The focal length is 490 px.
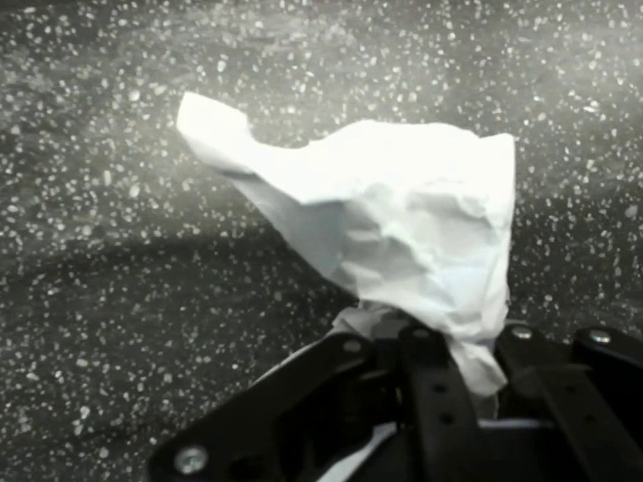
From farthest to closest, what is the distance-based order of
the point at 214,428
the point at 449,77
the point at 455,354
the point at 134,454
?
1. the point at 134,454
2. the point at 449,77
3. the point at 455,354
4. the point at 214,428

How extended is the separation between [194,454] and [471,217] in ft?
0.258

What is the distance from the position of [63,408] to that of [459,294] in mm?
152

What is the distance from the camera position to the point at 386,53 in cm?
16.4

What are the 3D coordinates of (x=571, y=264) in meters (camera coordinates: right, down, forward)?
(0.088, 0.008, 0.169)

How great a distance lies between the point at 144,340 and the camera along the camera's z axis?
180mm

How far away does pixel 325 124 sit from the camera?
168mm

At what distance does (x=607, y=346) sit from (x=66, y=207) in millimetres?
173

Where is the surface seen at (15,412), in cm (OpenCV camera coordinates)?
(-11.2, 6.3, 18.6)

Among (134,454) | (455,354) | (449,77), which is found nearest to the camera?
(455,354)

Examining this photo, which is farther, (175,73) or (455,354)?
(175,73)

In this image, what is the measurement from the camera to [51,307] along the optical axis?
0.180 metres

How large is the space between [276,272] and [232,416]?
8.4 cm

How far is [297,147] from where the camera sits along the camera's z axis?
0.169 metres

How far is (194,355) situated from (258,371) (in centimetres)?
2.4

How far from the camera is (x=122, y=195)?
0.571 feet

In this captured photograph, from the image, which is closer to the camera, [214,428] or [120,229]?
[214,428]

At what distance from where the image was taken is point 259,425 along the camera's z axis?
0.092 metres

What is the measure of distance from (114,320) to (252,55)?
0.345ft

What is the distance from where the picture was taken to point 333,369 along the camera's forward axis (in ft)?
0.357

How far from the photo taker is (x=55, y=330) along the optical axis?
18.1 centimetres

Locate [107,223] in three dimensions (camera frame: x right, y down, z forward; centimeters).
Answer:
(-7.5, -0.6, 17.6)
